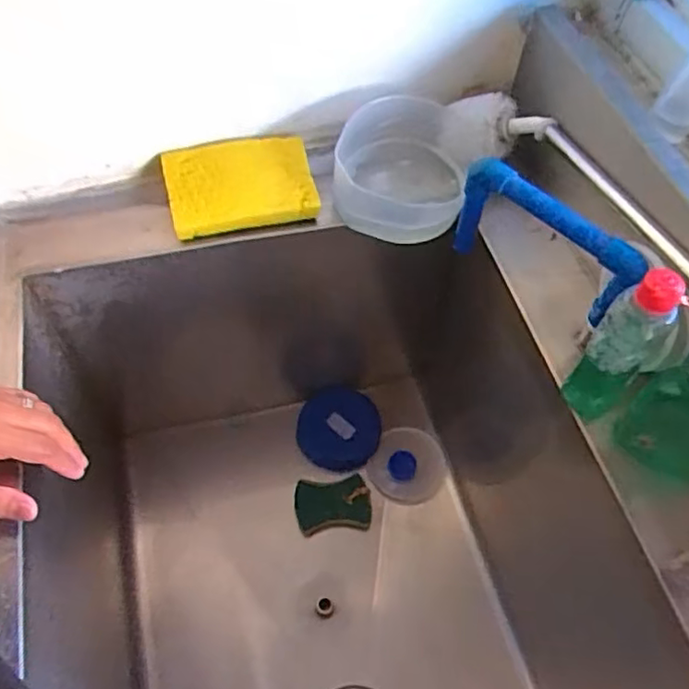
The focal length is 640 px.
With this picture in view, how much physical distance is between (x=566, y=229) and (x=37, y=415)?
45.8 cm

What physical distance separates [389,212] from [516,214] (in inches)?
5.97

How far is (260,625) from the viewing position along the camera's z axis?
0.812 metres

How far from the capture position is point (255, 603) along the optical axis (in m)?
0.825

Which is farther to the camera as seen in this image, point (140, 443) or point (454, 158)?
point (140, 443)

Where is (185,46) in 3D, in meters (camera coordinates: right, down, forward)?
(-0.192, -0.358, 0.764)

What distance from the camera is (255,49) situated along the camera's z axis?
27.69 inches

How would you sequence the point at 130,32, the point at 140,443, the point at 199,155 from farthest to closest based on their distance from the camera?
the point at 140,443 → the point at 130,32 → the point at 199,155

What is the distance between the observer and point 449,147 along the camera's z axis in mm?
683

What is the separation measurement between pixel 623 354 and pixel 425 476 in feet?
1.534

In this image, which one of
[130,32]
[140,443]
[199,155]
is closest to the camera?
[199,155]

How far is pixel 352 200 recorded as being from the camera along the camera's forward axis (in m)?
0.628

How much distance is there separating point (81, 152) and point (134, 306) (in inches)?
16.88

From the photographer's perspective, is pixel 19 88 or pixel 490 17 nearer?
pixel 490 17

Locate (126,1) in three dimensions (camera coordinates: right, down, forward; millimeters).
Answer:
(-261, -411, 763)

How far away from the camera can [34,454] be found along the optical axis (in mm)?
483

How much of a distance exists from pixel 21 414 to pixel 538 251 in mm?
523

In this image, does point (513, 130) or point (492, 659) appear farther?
point (492, 659)

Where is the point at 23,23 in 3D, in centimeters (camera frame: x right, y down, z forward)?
(-43.0, -43.0, 85.3)

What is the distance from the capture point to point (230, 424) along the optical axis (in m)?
0.935

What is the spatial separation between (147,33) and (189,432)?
1.733 ft

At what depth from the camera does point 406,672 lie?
2.602ft

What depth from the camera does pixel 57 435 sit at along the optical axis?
0.509 m
